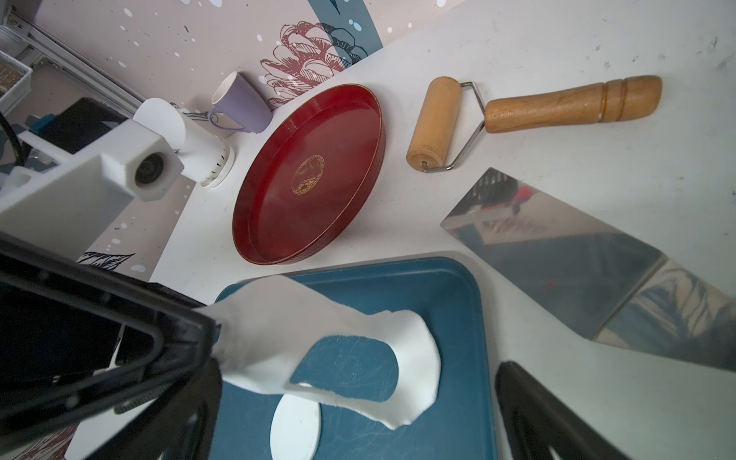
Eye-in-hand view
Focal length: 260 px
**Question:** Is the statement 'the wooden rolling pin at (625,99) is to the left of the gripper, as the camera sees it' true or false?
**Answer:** false

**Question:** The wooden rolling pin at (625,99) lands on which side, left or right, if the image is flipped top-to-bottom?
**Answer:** right

